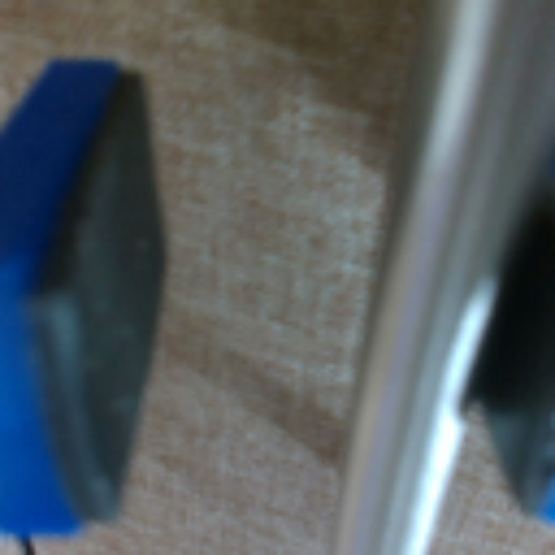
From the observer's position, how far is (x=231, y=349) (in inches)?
4.05

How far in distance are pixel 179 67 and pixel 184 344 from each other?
0.138 feet

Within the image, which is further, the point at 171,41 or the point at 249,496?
the point at 249,496

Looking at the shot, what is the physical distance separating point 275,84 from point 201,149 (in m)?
0.015

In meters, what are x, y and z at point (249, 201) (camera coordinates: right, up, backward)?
(-0.005, 0.009, -0.087)

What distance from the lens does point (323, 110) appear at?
77mm

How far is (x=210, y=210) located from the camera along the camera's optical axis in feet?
0.295

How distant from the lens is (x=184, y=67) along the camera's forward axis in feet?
0.263

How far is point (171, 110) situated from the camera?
0.084 meters

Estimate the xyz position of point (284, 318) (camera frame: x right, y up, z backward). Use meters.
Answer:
(0.001, -0.006, -0.096)

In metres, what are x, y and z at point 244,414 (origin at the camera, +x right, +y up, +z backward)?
(-0.007, -0.021, -0.110)

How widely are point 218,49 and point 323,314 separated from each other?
1.46 inches

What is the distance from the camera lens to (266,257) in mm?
91

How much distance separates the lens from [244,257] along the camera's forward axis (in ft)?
0.303

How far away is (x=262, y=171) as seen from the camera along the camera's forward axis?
0.276ft

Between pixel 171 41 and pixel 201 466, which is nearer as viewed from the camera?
pixel 171 41

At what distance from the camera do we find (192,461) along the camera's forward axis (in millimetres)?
121

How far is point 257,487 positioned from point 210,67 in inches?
2.80

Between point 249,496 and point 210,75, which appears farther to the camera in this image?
point 249,496
